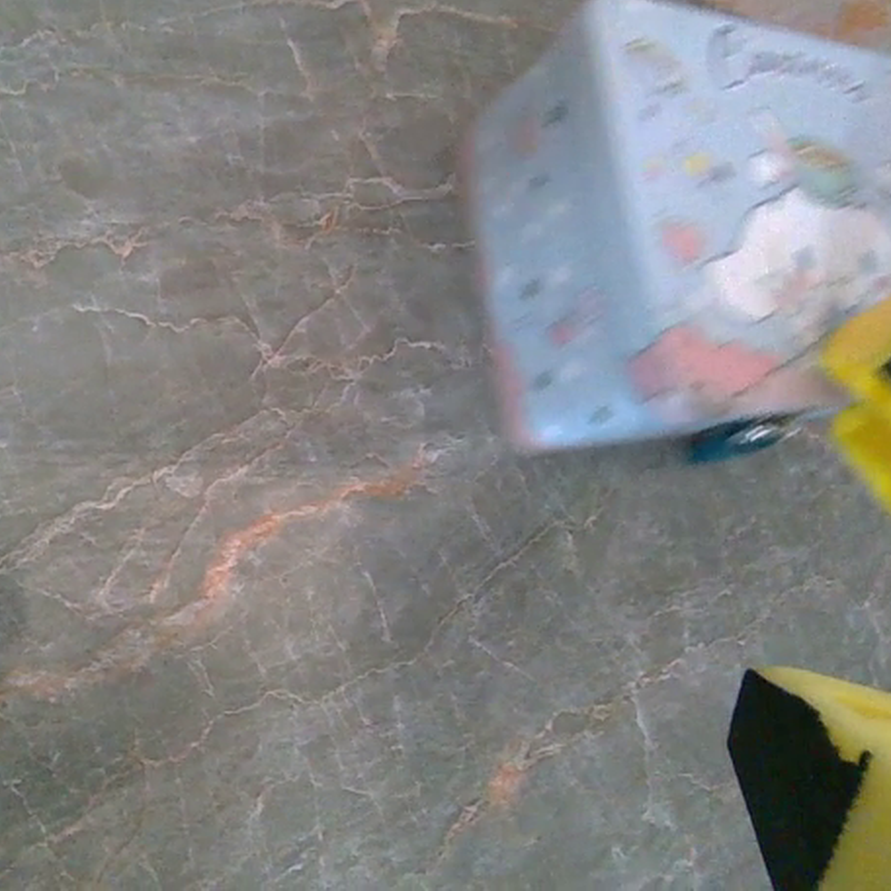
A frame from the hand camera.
Operator: Find a tin. Give the pixel, then the depth in centimetres.
Robot: (643, 208), 21.2 centimeters
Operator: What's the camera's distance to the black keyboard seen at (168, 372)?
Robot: Not in view.
